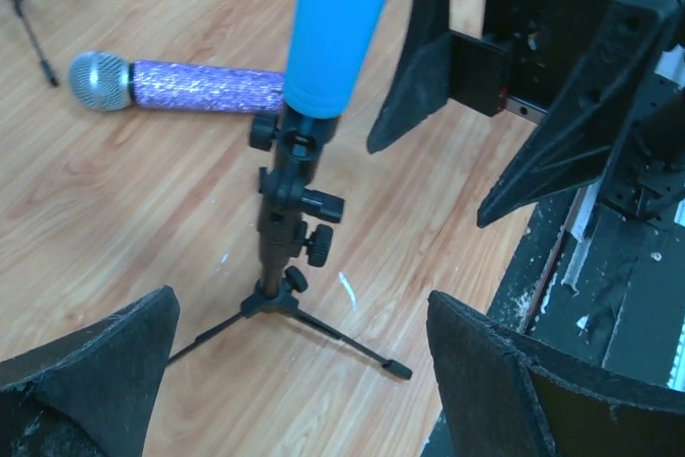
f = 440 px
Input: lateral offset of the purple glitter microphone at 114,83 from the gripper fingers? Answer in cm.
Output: 16.1 cm left
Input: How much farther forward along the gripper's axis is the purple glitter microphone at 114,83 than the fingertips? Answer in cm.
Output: 26.3 cm
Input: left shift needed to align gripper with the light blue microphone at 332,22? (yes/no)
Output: no
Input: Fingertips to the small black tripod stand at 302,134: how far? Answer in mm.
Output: 81 mm
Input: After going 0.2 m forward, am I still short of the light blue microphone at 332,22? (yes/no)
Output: no
